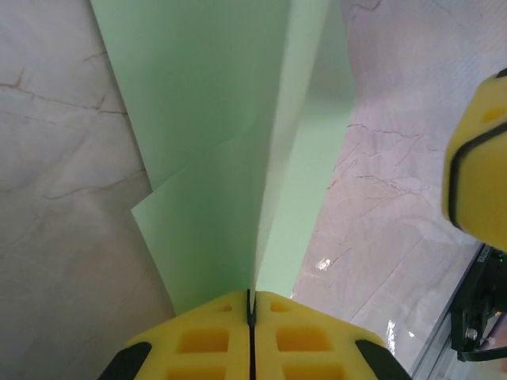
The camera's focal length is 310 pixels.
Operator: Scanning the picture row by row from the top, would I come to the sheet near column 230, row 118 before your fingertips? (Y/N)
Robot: Y
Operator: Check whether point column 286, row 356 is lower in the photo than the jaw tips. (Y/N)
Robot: Y
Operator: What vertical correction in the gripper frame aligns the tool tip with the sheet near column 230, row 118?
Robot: 5.1 cm up
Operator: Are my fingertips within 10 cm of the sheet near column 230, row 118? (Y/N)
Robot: Y
